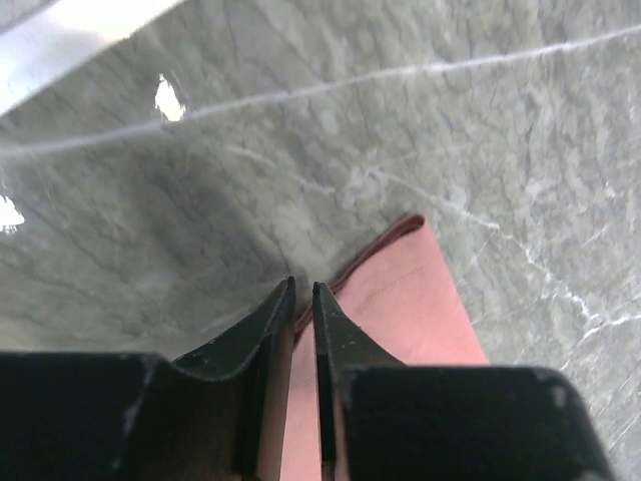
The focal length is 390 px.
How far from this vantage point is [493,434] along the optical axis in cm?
3.0

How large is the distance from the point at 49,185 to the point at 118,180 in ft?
0.060

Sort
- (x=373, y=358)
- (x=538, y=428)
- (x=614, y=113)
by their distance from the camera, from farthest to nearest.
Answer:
(x=614, y=113), (x=373, y=358), (x=538, y=428)

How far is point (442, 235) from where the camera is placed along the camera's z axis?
192 mm

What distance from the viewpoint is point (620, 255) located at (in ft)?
0.932

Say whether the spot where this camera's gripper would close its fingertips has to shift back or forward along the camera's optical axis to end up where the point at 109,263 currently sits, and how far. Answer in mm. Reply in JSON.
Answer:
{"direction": "back", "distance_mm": 22}

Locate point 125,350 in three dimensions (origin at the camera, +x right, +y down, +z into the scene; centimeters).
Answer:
(-7.0, 3.9, 14.1)

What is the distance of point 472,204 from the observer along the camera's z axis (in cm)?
19.5

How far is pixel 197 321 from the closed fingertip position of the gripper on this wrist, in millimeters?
42

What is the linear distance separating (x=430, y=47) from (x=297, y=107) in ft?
0.198

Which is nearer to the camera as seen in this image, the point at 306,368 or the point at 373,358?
the point at 373,358

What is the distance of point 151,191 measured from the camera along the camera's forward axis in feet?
0.412

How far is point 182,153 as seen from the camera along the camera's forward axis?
0.126 meters

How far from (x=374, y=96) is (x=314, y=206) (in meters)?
0.048

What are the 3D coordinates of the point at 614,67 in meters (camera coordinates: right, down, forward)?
(0.157, -0.093, 0.206)

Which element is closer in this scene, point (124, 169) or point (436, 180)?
point (124, 169)

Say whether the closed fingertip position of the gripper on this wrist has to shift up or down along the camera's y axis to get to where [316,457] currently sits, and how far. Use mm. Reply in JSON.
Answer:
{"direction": "down", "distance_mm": 94}

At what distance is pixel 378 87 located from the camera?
0.148 m

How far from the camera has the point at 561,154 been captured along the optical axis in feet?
0.696

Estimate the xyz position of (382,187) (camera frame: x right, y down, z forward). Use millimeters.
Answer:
(27, -23, 166)

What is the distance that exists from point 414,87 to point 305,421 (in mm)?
158

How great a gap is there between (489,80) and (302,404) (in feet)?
0.555

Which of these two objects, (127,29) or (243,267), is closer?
(127,29)

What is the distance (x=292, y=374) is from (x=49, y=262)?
0.340ft

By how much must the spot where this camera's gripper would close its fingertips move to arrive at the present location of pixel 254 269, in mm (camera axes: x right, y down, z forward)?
(-19, -8, 3)

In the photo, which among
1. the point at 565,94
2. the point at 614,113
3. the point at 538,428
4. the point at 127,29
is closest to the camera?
the point at 538,428

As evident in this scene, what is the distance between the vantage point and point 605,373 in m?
0.352
